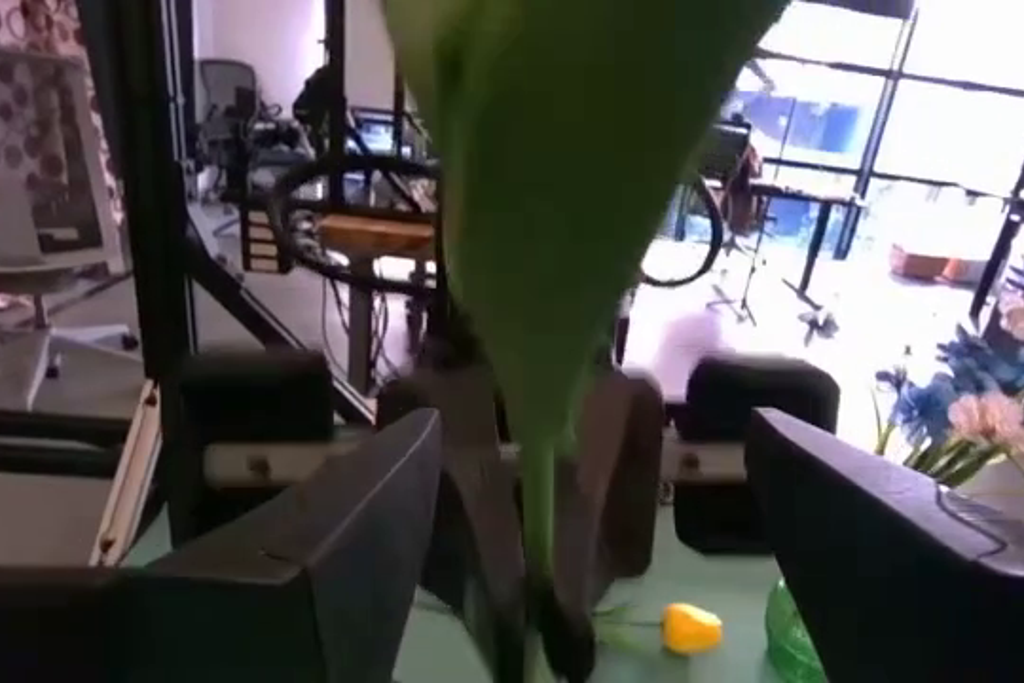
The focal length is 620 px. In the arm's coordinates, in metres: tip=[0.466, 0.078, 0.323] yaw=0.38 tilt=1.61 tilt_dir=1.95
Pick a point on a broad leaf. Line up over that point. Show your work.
Broad leaf: pixel (554, 173)
Going straight down, the gripper lands at: (590, 568)
Offset right in the picture ≈ -0.016 m
Offset up in the picture ≈ -0.012 m, ignoring height (the point only appears above the landing spot because of the viewpoint)
Picture right, in the arm's axes = (cos(yaw), sin(yaw)) = (cos(0.38), sin(0.38)) = (0.929, 0.371)
Picture up, in the arm's axes = (-sin(yaw), cos(yaw)) = (-0.371, 0.929)
Move = offset right * picture right + offset up * picture up = -0.016 * (0.929, 0.371) + (-0.012) * (-0.371, 0.929) = (-0.010, -0.017) m
New position = tip + move = (0.466, 0.078) + (-0.010, -0.017) = (0.456, 0.061) m
Length of the move = sqrt((-0.010)^2 + (-0.017)^2) = 0.01972 m
Already lined up (within 0.02 m)? 0.01972 < 0.02, so yes
